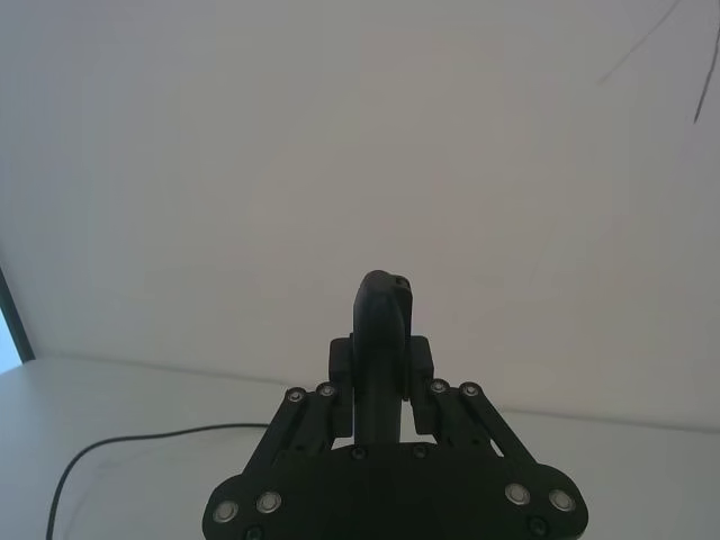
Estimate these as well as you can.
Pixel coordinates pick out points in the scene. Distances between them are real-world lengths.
(1) Tell me the distance between point <447, 91> and point <221, 248>. Reply in plain English.
Solution: Just about 33.1 centimeters.
(2) Tell me the distance between point <110, 413> and point <285, 450>. Reply in plain English.
Solution: Just about 55.8 centimeters.
(3) Tell me the distance between point <285, 309> and point <521, 117>. Reply in plain English.
Solution: Just about 35.3 centimeters.
(4) How much distance separates the camera from point <447, 91>? Reply in plain English.
Solution: Estimated at 41.2 centimeters.
(5) Is point <110, 413> less than 40 centimeters away from where the picture was taken? Yes or no?
Solution: no
